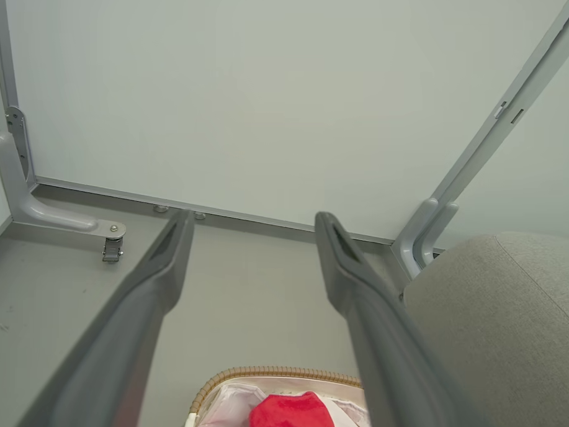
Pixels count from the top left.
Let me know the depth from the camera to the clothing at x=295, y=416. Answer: about 0.397 metres
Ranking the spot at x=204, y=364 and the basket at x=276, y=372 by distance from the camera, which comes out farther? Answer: the spot at x=204, y=364
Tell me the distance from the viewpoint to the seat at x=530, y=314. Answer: about 0.456 metres
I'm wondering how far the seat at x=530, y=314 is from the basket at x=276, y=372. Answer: about 0.379 metres
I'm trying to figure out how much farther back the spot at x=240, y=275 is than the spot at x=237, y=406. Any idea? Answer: about 0.340 metres
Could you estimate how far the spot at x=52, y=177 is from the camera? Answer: about 0.654 metres
